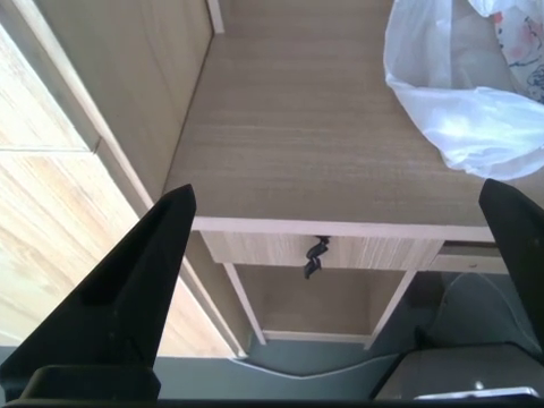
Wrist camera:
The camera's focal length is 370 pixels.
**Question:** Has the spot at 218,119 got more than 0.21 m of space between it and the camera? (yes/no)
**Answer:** yes

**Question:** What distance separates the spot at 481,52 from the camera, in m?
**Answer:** 0.505

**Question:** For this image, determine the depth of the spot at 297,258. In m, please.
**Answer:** 0.486

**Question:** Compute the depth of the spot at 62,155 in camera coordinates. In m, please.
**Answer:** 0.304

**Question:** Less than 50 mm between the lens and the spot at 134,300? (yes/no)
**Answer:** no

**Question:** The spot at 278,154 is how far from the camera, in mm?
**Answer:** 432

